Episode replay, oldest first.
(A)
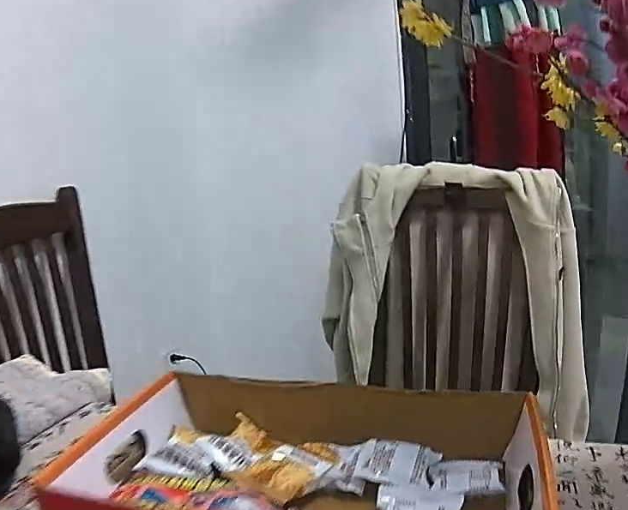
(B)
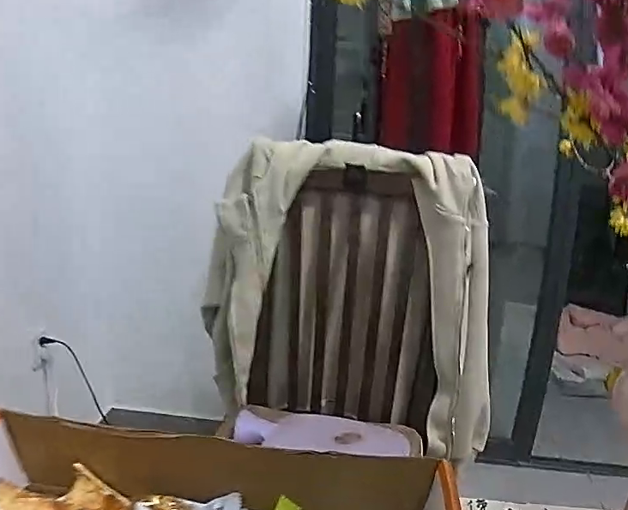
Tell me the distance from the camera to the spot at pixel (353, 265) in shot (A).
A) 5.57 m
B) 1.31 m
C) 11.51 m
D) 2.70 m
B)
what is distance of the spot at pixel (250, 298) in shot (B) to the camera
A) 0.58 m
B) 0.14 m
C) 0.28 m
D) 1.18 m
D)
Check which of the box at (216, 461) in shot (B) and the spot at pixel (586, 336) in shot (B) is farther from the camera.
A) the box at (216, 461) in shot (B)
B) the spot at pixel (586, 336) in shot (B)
B)
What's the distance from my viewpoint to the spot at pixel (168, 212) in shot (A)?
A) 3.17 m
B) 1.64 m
B)
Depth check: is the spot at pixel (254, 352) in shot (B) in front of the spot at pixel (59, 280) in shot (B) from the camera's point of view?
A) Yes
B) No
A)
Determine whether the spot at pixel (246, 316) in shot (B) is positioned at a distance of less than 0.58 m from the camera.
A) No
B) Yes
A)
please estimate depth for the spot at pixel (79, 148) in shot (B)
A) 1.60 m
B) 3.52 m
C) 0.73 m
A)
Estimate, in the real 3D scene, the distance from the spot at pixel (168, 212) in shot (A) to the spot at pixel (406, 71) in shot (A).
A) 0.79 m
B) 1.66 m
A)
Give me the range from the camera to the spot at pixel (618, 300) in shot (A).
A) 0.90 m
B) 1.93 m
B)
